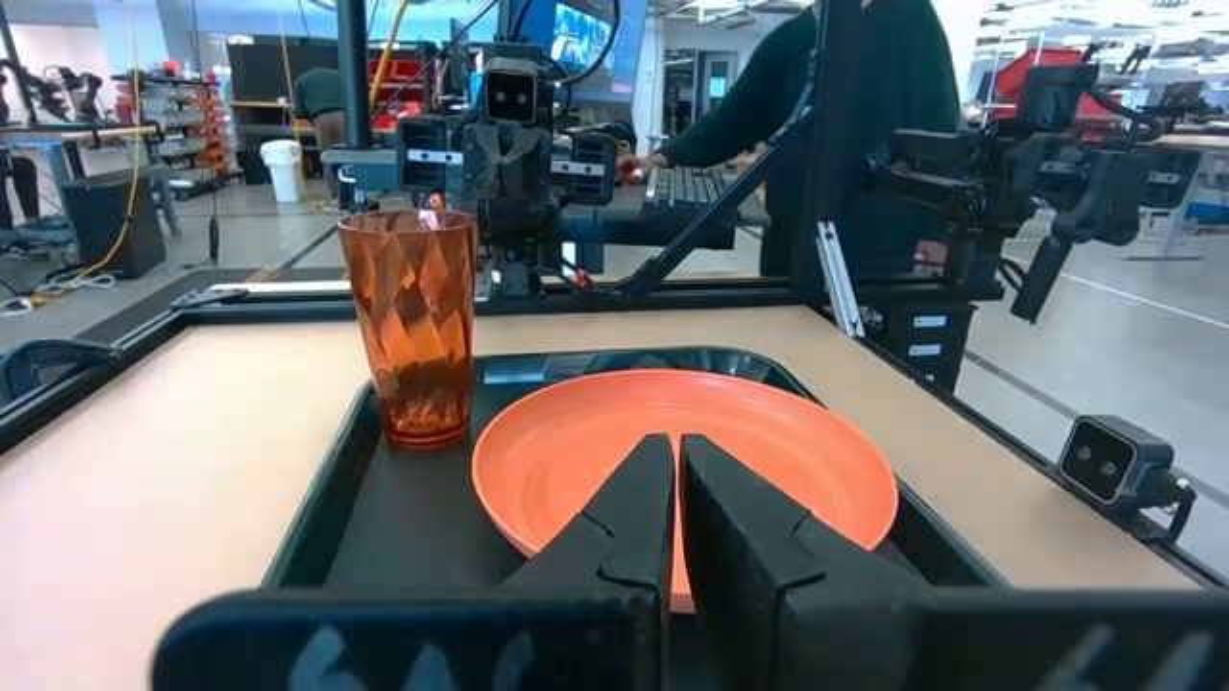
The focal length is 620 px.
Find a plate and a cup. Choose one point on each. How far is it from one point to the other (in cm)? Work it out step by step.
Plate: pixel (552, 448), depth: about 41.0 cm
Cup: pixel (408, 248), depth: about 38.1 cm
Offset across the image: about 15.3 cm
Depth offset = 41.0 - 38.1 = 2.9 cm
Straight-line distance = sqrt(offset across the image^2 + depth offset^2) = sqrt(15.3^2 + 2.9^2) = 15.6 cm
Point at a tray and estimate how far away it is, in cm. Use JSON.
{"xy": [394, 530], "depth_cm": 35.7}
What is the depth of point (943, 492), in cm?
40.4
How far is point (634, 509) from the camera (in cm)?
7.5
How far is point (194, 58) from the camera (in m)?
4.008
